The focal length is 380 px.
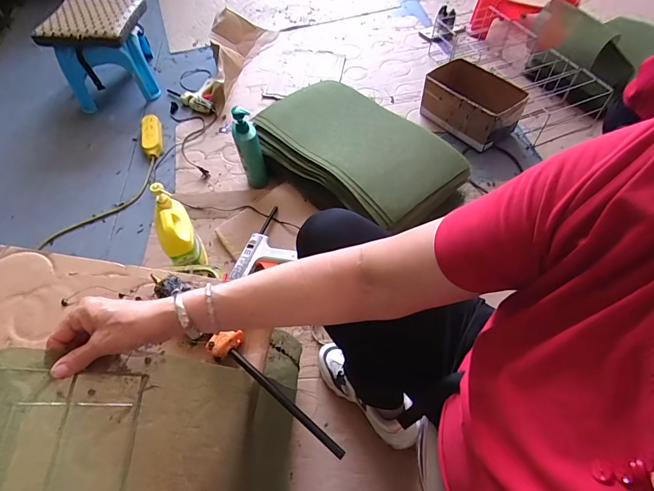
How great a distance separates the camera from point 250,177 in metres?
1.132

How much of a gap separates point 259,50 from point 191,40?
32.0 centimetres

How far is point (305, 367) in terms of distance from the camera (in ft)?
2.818

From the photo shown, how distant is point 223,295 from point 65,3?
145.3 cm

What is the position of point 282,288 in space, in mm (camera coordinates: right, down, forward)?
(-46, 45, 395)

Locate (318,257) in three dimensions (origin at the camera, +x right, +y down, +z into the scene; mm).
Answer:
(-10, 13, 412)

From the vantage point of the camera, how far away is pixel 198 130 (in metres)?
1.310

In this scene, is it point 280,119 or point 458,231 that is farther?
point 280,119

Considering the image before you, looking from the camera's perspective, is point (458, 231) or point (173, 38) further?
point (173, 38)

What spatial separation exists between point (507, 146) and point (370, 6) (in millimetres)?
1034

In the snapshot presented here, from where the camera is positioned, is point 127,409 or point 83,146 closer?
point 127,409

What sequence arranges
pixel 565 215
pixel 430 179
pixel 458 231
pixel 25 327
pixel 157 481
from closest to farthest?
pixel 565 215, pixel 458 231, pixel 157 481, pixel 25 327, pixel 430 179

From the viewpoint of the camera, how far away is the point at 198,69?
4.904 ft

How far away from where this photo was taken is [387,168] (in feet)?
3.261

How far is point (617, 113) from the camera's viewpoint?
2.719 ft

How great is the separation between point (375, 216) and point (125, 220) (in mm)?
731

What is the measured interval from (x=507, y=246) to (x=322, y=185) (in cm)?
75.5

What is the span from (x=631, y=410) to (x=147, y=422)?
1.700 feet

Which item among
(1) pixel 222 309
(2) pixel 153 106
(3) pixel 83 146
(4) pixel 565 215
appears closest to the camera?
(4) pixel 565 215

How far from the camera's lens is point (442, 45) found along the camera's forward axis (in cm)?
151.0

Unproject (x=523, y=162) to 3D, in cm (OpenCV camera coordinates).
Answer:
(61.3, -26.1, 117.6)

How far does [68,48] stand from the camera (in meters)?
1.194

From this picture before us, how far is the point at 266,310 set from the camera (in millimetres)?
399
